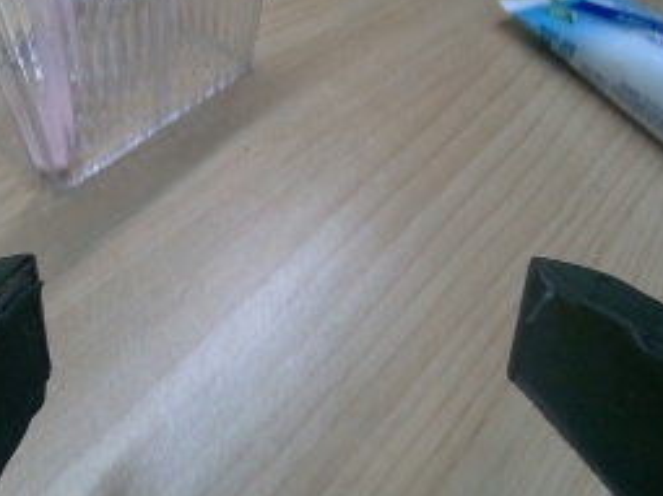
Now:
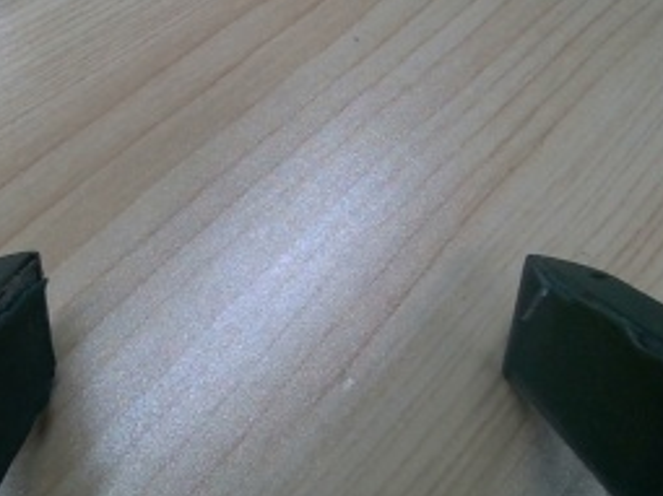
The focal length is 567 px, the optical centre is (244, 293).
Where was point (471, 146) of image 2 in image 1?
[424, 435]
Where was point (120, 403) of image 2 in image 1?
out of view
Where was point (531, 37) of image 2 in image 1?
[469, 323]
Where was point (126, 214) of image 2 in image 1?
out of view
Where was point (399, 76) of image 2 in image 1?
[364, 366]
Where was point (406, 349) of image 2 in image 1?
out of view
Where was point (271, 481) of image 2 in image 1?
out of view
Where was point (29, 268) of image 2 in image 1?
on the gripper
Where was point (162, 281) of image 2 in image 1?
out of view
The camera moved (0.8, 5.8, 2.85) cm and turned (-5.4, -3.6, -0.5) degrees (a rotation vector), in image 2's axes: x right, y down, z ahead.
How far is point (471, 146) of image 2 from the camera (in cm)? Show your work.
Same point in image 1: (424, 435)
Lens distortion: small
Without the rotation = (424, 435) rotated by (5.4, 3.6, 0.5) degrees = (459, 384)
Parallax in y = 384 - 146 = 238 px
Pixels from centre = 384 - 293 = 91 px
Depth = (focal length · move down - pixels from centre · move ahead) / parallax = (567 · 5.8 - 91 · 2.85) / 238 = (3288.6 - 259.35) / 238 = 3029.25 / 238 = 12.7 cm
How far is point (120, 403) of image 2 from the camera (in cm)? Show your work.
Same point in image 1: out of view, so can't triangulate
Estimated depth ≈ 10.1 cm
